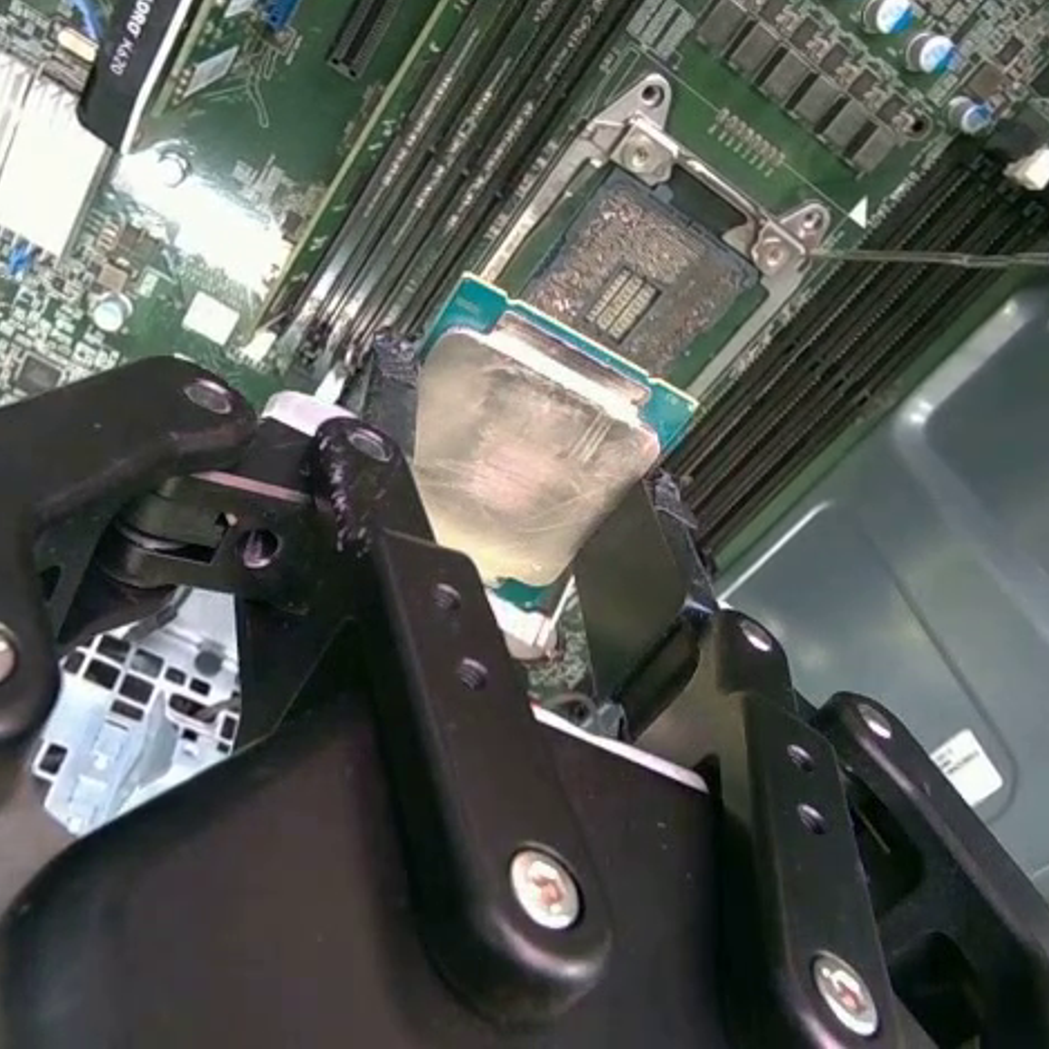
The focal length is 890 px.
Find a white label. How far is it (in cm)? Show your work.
Position in the image: (965, 763)
Opposite edges: (949, 741), (986, 797)
Span in the image = sqrt((986 - 949)**2 + (797 - 741)**2) = 67 px
True span ~ 1.4 cm
Distance from the camera = focal length * true span / span in the image = 890 * 1.4 / 67 = 18.6 cm
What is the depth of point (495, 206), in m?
0.234
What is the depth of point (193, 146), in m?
0.227
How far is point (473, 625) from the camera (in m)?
0.085
